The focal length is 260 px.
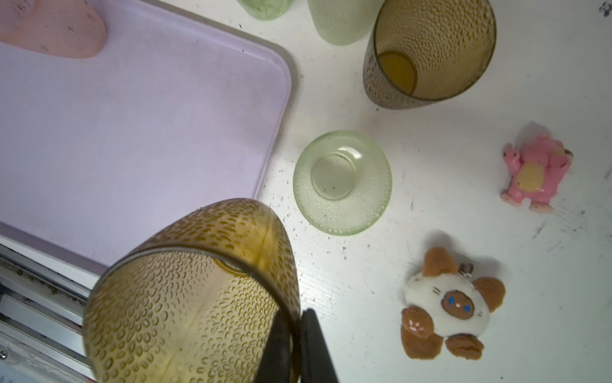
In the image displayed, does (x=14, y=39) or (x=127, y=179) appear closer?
(x=14, y=39)

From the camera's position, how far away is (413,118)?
264mm

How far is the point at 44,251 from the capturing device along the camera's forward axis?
0.906 feet

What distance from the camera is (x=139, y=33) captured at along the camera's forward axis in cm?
25.7

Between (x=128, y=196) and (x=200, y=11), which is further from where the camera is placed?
(x=128, y=196)

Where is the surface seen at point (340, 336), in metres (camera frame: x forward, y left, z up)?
(0.292, -0.036, -0.143)

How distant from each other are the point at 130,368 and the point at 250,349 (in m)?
0.046

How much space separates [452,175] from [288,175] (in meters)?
0.166

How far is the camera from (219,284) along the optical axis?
0.500 ft

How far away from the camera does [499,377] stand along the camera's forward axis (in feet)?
0.960

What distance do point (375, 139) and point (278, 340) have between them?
223 mm

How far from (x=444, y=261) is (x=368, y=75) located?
17.3 centimetres

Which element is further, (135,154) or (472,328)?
(135,154)

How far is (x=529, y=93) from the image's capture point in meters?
0.259

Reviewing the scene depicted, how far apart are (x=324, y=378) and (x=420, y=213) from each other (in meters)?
0.237

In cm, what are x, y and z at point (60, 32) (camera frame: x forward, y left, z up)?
(20.7, 21.1, 12.7)

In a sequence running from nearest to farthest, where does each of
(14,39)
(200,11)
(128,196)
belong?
(14,39) → (200,11) → (128,196)

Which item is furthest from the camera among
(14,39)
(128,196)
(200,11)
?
(128,196)

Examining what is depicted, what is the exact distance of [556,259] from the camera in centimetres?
27.7

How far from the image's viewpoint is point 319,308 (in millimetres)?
289

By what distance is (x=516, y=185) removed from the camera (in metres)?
0.257

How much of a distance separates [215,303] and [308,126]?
18.0 centimetres

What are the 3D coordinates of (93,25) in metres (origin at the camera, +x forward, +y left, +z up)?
(0.235, 0.207, 0.151)
